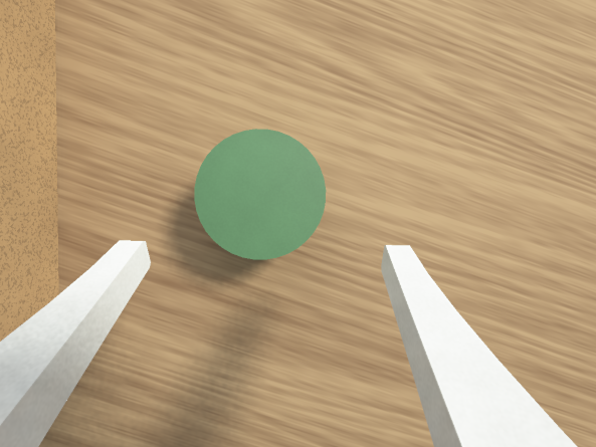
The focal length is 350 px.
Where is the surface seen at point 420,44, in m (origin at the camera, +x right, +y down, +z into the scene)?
(0.065, -0.095, 0.182)

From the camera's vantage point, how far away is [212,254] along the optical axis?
178mm

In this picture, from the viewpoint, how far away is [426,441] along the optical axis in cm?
18.5

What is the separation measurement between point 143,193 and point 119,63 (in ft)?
0.22

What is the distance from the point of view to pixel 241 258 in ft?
0.59

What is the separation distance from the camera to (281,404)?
0.18 meters

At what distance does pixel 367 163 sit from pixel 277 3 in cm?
9.5

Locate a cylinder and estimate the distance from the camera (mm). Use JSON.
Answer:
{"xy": [259, 194], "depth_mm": 139}

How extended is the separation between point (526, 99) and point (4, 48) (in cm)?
24.6

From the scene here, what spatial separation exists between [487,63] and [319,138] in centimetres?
10.0

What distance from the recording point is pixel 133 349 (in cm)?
17.7

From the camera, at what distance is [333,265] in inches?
7.14

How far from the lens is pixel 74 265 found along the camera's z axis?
175mm

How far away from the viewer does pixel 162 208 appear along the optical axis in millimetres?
176

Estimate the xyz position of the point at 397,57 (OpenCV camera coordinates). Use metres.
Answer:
(0.052, -0.087, 0.181)
